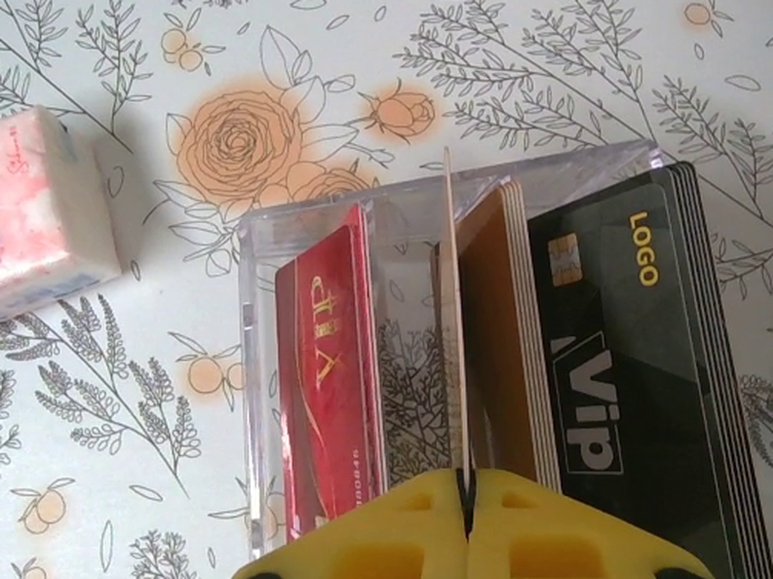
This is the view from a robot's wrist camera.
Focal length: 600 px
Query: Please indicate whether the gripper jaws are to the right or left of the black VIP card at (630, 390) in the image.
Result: left
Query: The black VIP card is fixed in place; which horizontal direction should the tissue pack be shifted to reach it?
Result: right
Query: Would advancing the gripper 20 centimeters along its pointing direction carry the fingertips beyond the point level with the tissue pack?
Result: Yes
